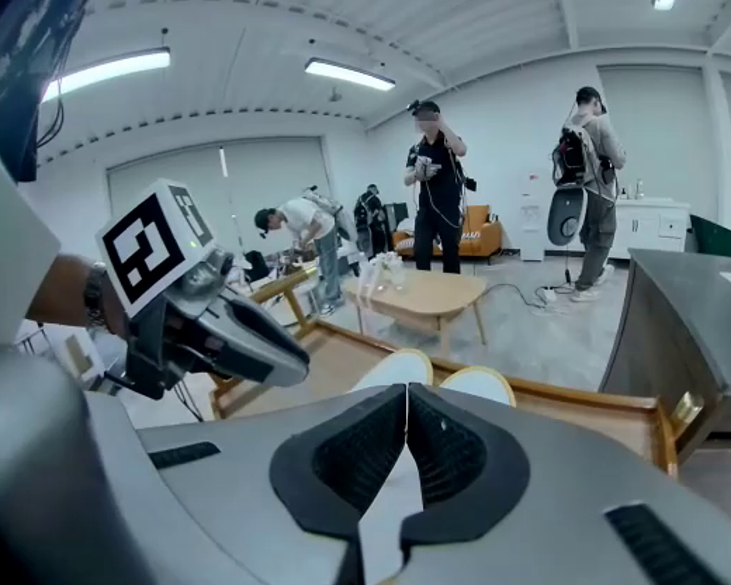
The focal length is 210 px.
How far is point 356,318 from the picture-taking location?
2104 mm

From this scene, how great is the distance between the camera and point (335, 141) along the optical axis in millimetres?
3547

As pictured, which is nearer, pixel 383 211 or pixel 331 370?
pixel 331 370

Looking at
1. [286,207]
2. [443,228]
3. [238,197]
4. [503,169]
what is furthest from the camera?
[238,197]

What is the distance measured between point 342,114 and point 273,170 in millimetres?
1692

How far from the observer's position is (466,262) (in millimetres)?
2827

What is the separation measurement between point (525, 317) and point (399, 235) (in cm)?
273.6

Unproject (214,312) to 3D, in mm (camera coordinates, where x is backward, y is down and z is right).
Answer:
(-157, 16, -120)

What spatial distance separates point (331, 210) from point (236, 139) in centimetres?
236.2

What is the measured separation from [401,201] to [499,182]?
1.94 m

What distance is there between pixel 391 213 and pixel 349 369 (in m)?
3.77

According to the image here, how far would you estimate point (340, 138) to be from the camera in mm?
3589

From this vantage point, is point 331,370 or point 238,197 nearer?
point 331,370

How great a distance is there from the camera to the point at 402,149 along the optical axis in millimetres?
3428

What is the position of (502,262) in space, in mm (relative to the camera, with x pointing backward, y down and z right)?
(-2478, -408, 1837)

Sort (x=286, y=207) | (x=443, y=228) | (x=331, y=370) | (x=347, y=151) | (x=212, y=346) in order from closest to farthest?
(x=212, y=346), (x=331, y=370), (x=443, y=228), (x=286, y=207), (x=347, y=151)

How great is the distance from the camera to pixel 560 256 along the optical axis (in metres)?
2.10

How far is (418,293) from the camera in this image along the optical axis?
114.1cm

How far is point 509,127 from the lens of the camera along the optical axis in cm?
197.3

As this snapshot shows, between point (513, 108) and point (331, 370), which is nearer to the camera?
point (331, 370)

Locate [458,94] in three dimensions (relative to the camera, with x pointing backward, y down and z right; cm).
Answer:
(-226.0, -299.2, 126.4)

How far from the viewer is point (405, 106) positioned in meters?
2.88

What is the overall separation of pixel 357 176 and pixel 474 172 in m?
2.27
